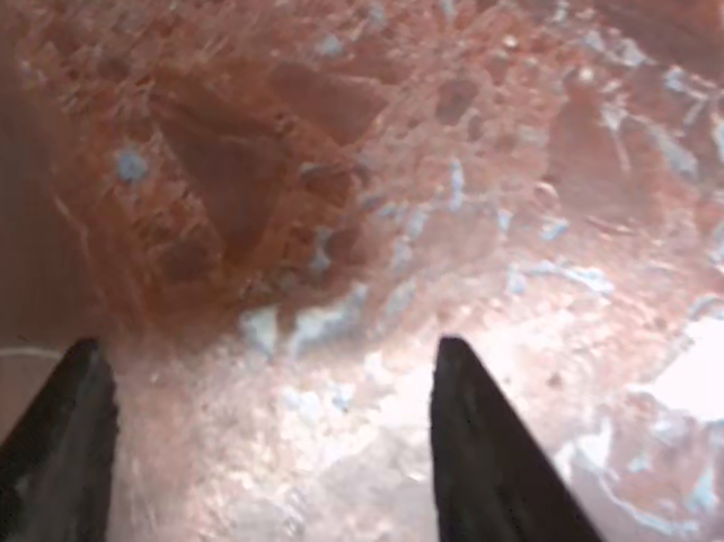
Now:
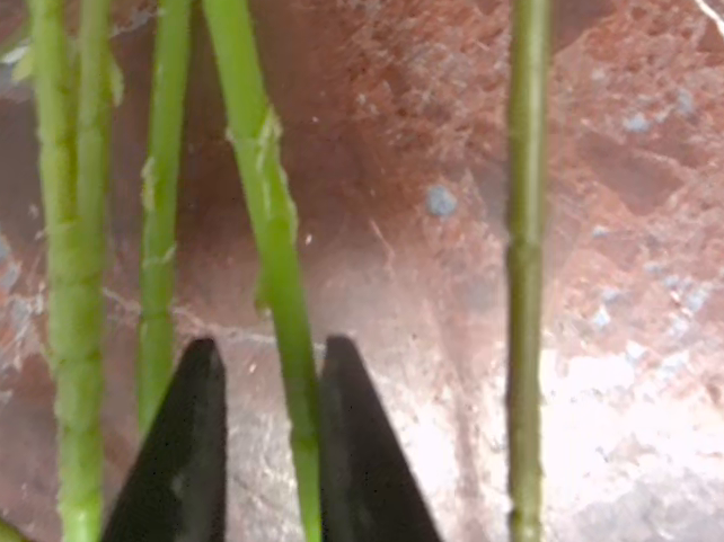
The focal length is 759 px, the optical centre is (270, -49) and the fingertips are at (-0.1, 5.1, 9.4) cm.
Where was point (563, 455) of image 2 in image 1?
[299, 415]
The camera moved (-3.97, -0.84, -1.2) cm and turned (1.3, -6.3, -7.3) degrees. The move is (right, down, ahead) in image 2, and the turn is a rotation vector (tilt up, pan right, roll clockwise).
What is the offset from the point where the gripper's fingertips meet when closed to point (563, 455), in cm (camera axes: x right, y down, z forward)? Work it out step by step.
Same point in image 1: (299, 415)
Lens distortion: small
Without the rotation = (299, 415) rotated by (-1.3, 6.3, 7.3) degrees = (322, 447)
Parallax in x = 322 - 563 = -241 px
Pixels from centre = 322 - 270 = 52 px
Depth = (focal length * move right - pixels from centre * move ahead) / parallax = (759 * (-3.97) - 52 * (-1.2)) / (-241) = (-3013.23 - (-62.4)) / (-241) = -2950.83 / (-241) = 12.2 cm
Right of the camera: about 4.7 cm
Down from the camera: about 7.6 cm
From the fingertips = (right, down, depth) - fingertips = (4.7, 7.6, 12.2) - (-0.1, 5.1, 9.4) = (4.8, 2.5, 2.8) cm
Is that point where the fingertips would close? no
